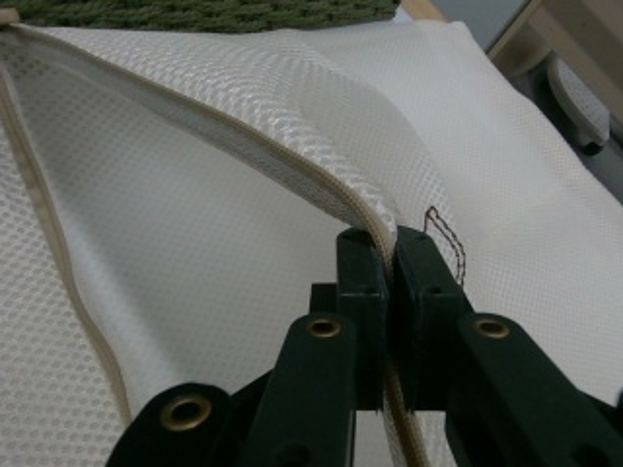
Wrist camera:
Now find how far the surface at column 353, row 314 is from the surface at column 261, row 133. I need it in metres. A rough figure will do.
0.06 m
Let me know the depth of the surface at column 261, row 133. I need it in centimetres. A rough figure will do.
12 cm
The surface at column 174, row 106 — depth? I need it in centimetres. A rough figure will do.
13 cm
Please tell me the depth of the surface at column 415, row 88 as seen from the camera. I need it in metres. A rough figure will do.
0.33 m
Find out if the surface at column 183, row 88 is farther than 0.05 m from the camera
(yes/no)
yes
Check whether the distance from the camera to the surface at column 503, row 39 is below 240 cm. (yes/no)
yes
